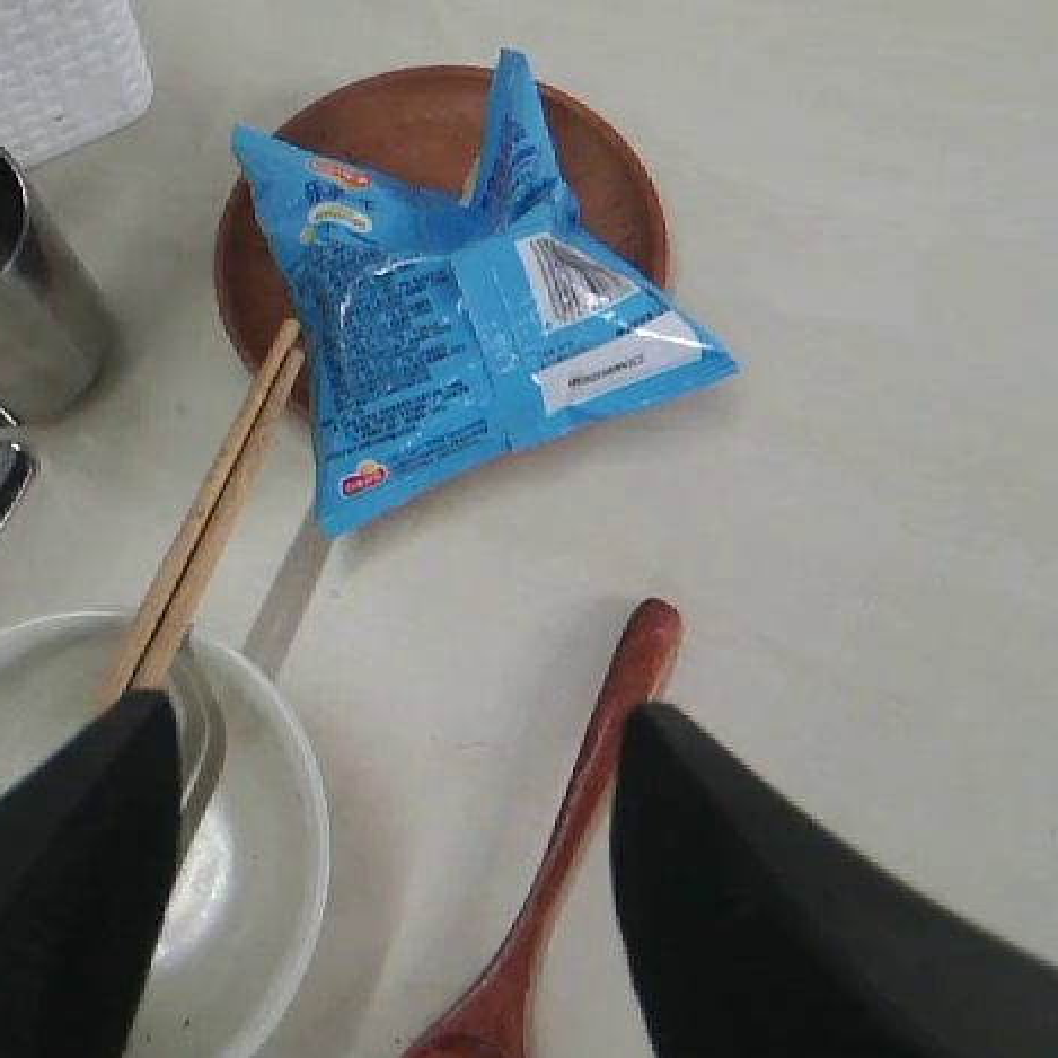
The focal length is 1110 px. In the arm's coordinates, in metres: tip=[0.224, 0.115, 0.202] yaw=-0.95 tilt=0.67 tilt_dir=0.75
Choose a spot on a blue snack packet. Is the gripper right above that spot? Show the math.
Blue snack packet: at (441, 316)
Going straight down, the gripper lands at: (434, 836)
Error right in the picture ≈ 0.004 m
Error up in the picture ≈ 0.138 m
Picture right, in the arm's axes = (cos(yaw), sin(yaw)) = (cos(-0.95), sin(-0.95)) = (0.582, -0.813)
Picture up, in the arm's axes = (-sin(yaw), cos(yaw)) = (0.813, 0.582)
Move = error right · picture right + error up · picture up = 0.004 · (0.582, -0.813) + 0.138 · (0.813, 0.582) = (0.115, 0.077) m
New position = tip + move = (0.224, 0.115) + (0.115, 0.077) = (0.339, 0.192) m
Length of the move = √(0.115² + 0.077²) = 0.138 m
Lined up (within 0.02 m)? 0.138 ≥ 0.02, so no
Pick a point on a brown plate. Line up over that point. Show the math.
Brown plate: at (598, 183)
Going straight down, the gripper lands at: (434, 836)
Error right in the picture ≈ 0.057 m
Error up in the picture ≈ 0.212 m
Picture right, in the arm's axes = (cos(yaw), sin(yaw)) = (cos(-0.95), sin(-0.95)) = (0.582, -0.813)
Picture up, in the arm's axes = (-sin(yaw), cos(yaw)) = (0.813, 0.582)
Move = error right · picture right + error up · picture up = 0.057 · (0.582, -0.813) + 0.212 · (0.813, 0.582) = (0.206, 0.077) m
New position = tip + move = (0.224, 0.115) + (0.206, 0.077) = (0.430, 0.192) m
Length of the move = √(0.206² + 0.077²) = 0.220 m
Lined up already (within 0.02 m)? 0.220 ≥ 0.02, so no
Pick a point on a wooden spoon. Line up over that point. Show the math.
Wooden spoon: at (576, 790)
Going straight down, the gripper lands at: (434, 836)
Error right in the picture ≈ 0.041 m
Error up in the picture ≈ 0.013 m
Picture right, in the arm's axes = (cos(yaw), sin(yaw)) = (cos(-0.95), sin(-0.95)) = (0.582, -0.813)
Picture up, in the arm's axes = (-sin(yaw), cos(yaw)) = (0.813, 0.582)
Move = error right · picture right + error up · picture up = 0.041 · (0.582, -0.813) + 0.013 · (0.813, 0.582) = (0.034, -0.026) m
New position = tip + move = (0.224, 0.115) + (0.034, -0.026) = (0.258, 0.089) m
Length of the move = √(0.034² + (-0.026)²) = 0.043 m
Lined up already (within 0.02 m)? 0.043 ≥ 0.02, so no
